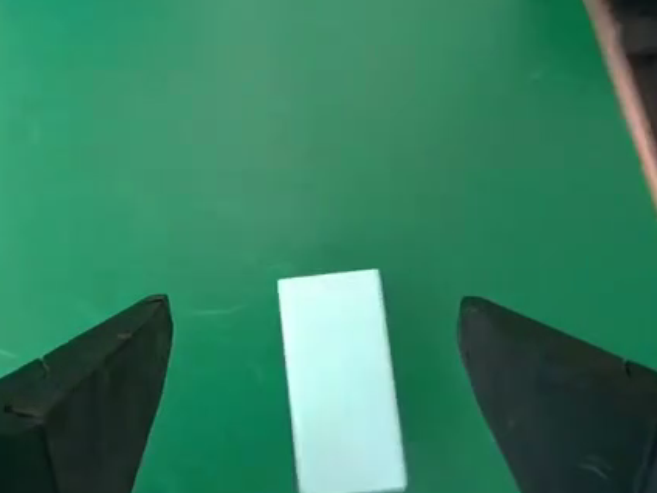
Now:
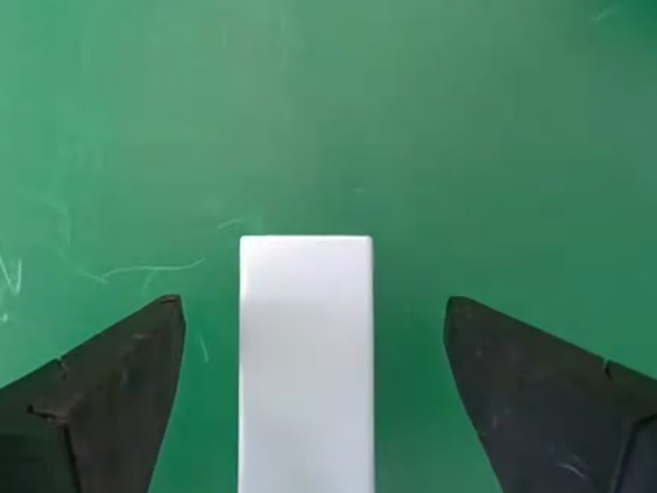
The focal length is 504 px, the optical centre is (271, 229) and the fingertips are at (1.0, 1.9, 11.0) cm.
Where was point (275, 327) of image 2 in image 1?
[312, 349]
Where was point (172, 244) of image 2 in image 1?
[221, 294]
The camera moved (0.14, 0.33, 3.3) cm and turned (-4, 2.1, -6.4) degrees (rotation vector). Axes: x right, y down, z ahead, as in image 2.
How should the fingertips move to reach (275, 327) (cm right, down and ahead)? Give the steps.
Match in image 1: (312, 349)
Lens distortion: small
Without the rotation = (312, 349) rotated by (4, -2.1, 6.4) degrees = (282, 315)
Shift in y = 315 − 327 = -12 px
Pixels from centre = 315 − 229 = 86 px
Depth = (focal length × move down − pixels from centre × move ahead) ÷ shift = (504 × 0.33 − 86 × 3.3) ÷ (-12) = (166.32 − 283.8) ÷ (-12) = -117.48 ÷ (-12) = 9.8 cm
Right of the camera = (x − centre x) × depth ÷ focal length = (275 − 271) × 9.8 ÷ 504 = 0.1 cm
Down from the camera = (y − centre y) × depth ÷ focal length = (327 − 229) × 9.8 ÷ 504 = 1.9 cm
From the fingertips = (right, down, depth) − fingertips = (0.1, 1.9, 9.8) − (1.0, 1.9, 11.0) = (-0.9, 0.0, -1.2) cm
Would the fingertips close on that exact spot? yes
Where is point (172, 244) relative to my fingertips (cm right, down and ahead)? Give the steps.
Match in image 1: (221, 294)
Lens distortion: small
Without the rotation = (221, 294) rotated by (4, -2.1, 6.4) degrees = (198, 252)
Shift in x = 198 − 172 = 26 px
Pixels from centre = 198 − 271 = -73 px
Depth = (focal length × move right − pixels from centre × move ahead) ÷ shift = (504 × 0.14 − (-73) × 3.3) ÷ 26 = (70.56 − (-240.9)) ÷ 26 = 311.46 ÷ 26 = 12.0 cm
Right of the camera = (x − centre x) × depth ÷ focal length = (172 − 271) × 12.0 ÷ 504 = -2.4 cm
Down from the camera = (y − centre y) × depth ÷ focal length = (244 − 229) × 12.0 ÷ 504 = 0.4 cm
From the fingertips = (right, down, depth) − fingertips = (-2.4, 0.4, 12.0) − (1.0, 1.9, 11.0) = (-3.4, -1.5, 1.0) cm
Would the fingertips close on that exact spot? maybe
